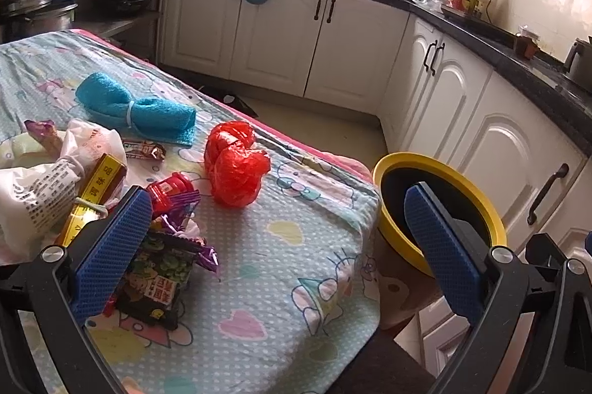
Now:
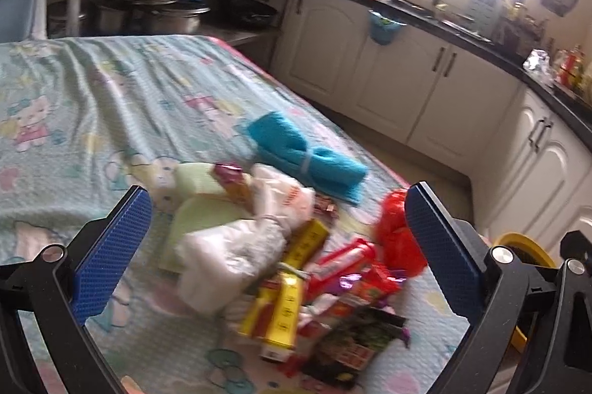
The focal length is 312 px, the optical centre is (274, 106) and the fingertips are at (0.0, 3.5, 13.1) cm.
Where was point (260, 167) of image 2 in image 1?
[74, 121]
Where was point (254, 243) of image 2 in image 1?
[43, 178]
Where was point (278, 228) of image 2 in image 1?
[68, 165]
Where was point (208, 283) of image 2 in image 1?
[0, 214]
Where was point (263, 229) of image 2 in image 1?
[54, 167]
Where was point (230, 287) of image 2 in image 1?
[19, 217]
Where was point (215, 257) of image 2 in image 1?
[1, 189]
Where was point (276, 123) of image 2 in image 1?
[97, 83]
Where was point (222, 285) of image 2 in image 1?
[10, 214]
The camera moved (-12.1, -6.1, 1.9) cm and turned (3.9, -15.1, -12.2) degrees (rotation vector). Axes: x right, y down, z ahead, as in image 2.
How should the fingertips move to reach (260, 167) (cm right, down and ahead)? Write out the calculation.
In image 1: (74, 121)
Lens distortion: too large to triangulate
Estimated depth ≈ 30.2 cm
Right of the camera = (x - centre x) · depth / focal length = (260 - 274) · 30.2 / 312 = -1.4 cm
Down from the camera = (y - centre y) · depth / focal length = (167 - 106) · 30.2 / 312 = 5.9 cm
Offset = (right, down, depth) - fingertips = (-1.4, 5.9, 30.2) - (0.0, 3.5, 13.1) = (-1.4, 2.4, 17.1) cm
Between the fingers? no
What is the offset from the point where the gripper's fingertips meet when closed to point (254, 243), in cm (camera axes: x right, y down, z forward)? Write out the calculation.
In image 1: (43, 178)
Lens distortion: too large to triangulate
Estimated depth ≈ 20.7 cm
Right of the camera ≈ -1.4 cm
Down from the camera ≈ 9.8 cm
Offset = (right, down, depth) - fingertips = (-1.4, 9.8, 20.7) - (0.0, 3.5, 13.1) = (-1.4, 6.3, 7.6) cm
Between the fingers? no
